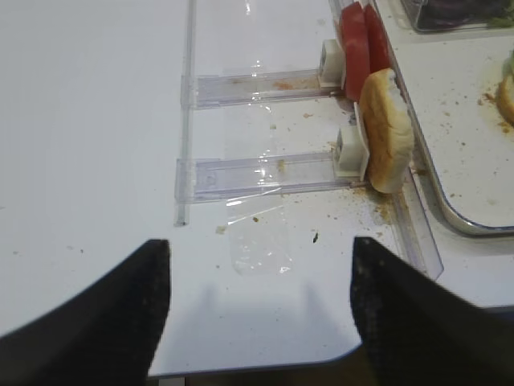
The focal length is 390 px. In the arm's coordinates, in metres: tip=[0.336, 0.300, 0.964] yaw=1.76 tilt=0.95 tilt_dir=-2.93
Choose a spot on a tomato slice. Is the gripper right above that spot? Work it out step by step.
Tomato slice: at (354, 32)
Where the gripper would land: (265, 353)
Error right in the image ≈ 0.077 m
Error up in the image ≈ 0.229 m
Image right, in the arm's axes = (cos(yaw), sin(yaw)) = (cos(1.76), sin(1.76)) = (-0.188, 0.982)
Image up, in the arm's axes = (-sin(yaw), cos(yaw)) = (-0.982, -0.188)
Move = error right × image right + error up × image up = 0.077 × (-0.188, 0.982) + 0.229 × (-0.982, -0.188) = (-0.239, 0.033) m
Goal = tip + move = (0.336, 0.300) + (-0.239, 0.033) = (0.097, 0.333) m
Length of the move = √((-0.239)² + 0.033²) = 0.241 m
Lined up (within 0.02 m)? 0.241 ≥ 0.02, so no
